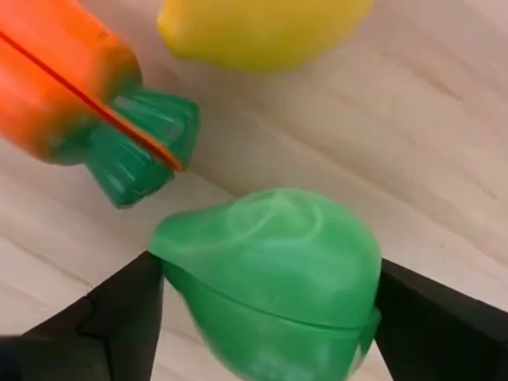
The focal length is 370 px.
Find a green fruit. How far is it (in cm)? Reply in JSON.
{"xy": [261, 287], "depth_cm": 8.1}
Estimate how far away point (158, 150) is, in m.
0.087
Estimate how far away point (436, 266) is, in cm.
12.5
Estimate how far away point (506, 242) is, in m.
0.122
